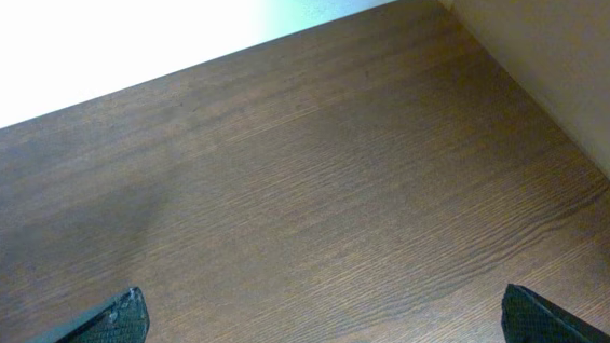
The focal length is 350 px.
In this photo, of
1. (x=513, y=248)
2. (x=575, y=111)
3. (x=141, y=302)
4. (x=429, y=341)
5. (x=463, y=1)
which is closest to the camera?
(x=141, y=302)

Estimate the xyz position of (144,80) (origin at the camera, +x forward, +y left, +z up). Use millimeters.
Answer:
(490, 221, 125)

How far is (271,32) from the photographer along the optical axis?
519 millimetres

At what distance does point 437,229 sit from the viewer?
39.3 centimetres

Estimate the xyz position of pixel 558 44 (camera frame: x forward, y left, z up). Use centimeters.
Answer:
(44.0, -32.7, 16.3)

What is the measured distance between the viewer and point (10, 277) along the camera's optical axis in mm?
368

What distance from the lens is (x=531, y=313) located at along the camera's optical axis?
0.076m

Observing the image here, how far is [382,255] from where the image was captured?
1.244 feet

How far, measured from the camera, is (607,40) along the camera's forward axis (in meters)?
0.390

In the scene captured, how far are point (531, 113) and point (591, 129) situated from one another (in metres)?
0.071

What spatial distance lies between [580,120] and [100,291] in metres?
0.607

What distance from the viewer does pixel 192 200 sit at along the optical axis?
0.409 meters

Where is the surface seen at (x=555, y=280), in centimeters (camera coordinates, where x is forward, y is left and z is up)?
(36.6, -27.2, -11.9)

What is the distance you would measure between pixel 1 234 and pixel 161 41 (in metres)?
0.286

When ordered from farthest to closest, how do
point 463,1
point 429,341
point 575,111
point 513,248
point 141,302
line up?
point 463,1 > point 575,111 > point 513,248 > point 429,341 > point 141,302

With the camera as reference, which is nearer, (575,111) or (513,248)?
(513,248)

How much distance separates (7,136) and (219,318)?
0.361m

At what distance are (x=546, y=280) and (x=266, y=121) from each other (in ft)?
1.229

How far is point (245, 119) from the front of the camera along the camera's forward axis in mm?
463

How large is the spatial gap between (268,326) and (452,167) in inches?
11.23

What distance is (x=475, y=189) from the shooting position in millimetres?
416

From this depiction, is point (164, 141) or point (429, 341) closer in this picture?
point (429, 341)

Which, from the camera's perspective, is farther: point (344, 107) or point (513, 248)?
point (344, 107)
